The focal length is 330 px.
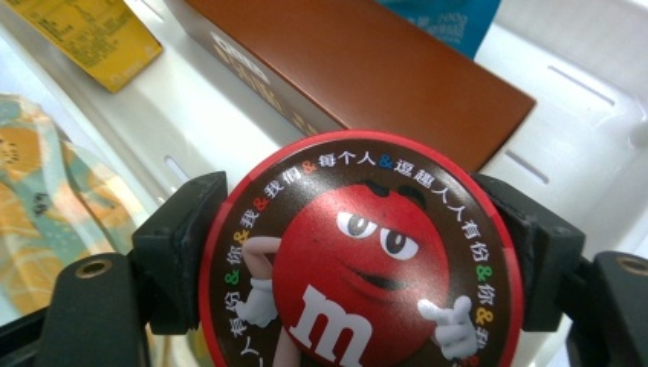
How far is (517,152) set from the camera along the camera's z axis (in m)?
0.16

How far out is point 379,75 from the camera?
0.389ft

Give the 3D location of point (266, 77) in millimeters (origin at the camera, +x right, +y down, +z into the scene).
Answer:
(-24, -45, 139)

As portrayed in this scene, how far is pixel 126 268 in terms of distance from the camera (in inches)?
2.44

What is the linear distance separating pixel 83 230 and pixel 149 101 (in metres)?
0.09

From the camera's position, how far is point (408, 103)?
11.3cm

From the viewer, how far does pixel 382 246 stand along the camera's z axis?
0.07m

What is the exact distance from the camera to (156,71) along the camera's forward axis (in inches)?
8.00

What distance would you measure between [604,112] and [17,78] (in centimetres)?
34.4

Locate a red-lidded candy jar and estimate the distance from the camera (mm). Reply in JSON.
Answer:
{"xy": [359, 259], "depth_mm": 67}

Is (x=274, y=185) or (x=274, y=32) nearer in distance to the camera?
(x=274, y=185)

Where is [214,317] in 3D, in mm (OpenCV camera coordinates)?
(-23, 28, 70)

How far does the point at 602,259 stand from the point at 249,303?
0.07 m

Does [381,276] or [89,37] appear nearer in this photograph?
[381,276]

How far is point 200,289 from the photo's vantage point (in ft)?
0.23

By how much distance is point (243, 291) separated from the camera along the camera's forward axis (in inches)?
2.74

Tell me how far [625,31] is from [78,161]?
260 millimetres

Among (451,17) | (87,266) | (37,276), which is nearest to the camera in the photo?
(87,266)
